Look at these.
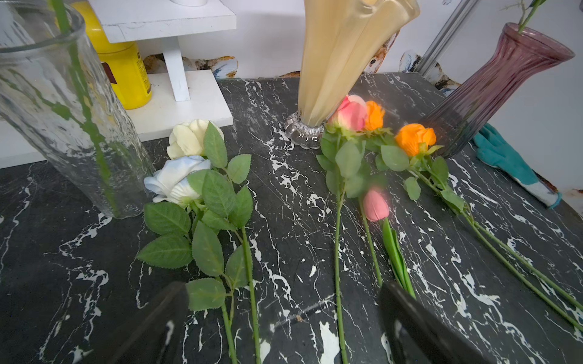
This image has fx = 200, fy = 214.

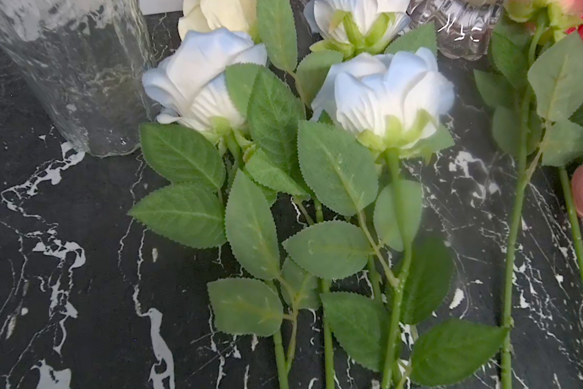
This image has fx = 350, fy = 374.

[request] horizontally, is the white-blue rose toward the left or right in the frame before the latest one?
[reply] left
